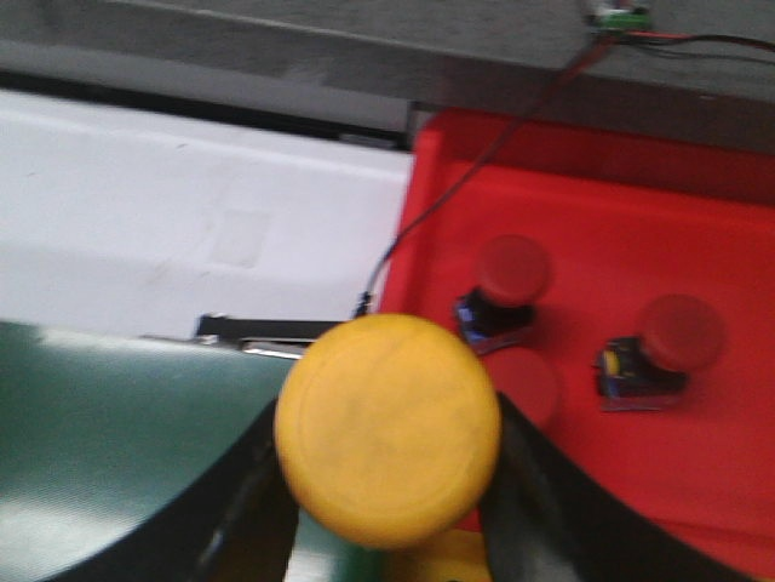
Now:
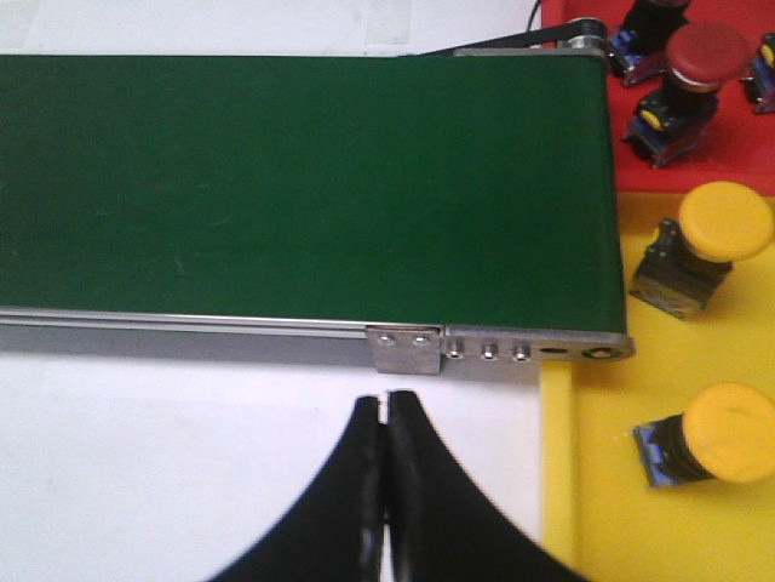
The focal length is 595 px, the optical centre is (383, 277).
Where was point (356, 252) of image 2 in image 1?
out of view
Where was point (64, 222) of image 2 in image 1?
out of view
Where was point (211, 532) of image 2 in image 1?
out of view
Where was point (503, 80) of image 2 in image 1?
hidden
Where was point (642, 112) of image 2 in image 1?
hidden
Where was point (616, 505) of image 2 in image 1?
out of view
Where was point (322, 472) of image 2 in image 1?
on the gripper
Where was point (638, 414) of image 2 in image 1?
out of view
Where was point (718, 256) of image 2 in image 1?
out of view
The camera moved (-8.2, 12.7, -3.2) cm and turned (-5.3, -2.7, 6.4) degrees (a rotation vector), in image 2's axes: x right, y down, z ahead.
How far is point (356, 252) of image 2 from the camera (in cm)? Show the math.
Same point in image 1: out of view, so can't triangulate
Depth by eye ≈ 27.2 cm
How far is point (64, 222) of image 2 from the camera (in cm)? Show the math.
Same point in image 1: out of view, so can't triangulate
Depth by eye ≈ 28.8 cm
